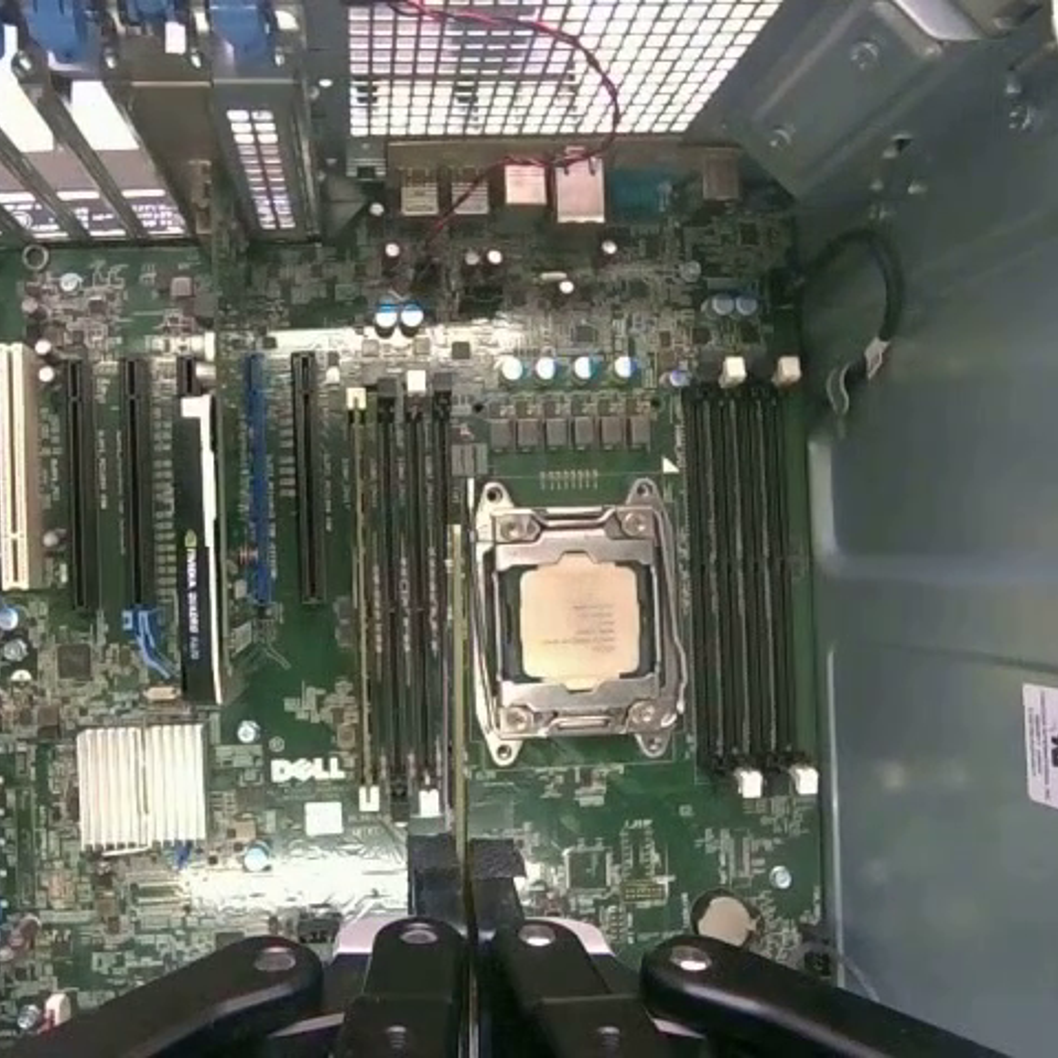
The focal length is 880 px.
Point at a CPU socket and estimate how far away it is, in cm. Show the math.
Location: (576, 583)
Opposite edges: (577, 508), (580, 735)
Size in pixels = sqrt((580 - 577)^2 + (735 - 508)^2) = 227 px
Actual size: about 8.2 cm
Distance from the camera = focal length * actual size / size in pixels = 880 * 8.2 / 227 = 31.8 cm
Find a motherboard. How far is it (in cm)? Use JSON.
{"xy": [391, 534], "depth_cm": 31.7}
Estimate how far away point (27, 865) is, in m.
0.31
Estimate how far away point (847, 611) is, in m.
0.31
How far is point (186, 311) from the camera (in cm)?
31.8
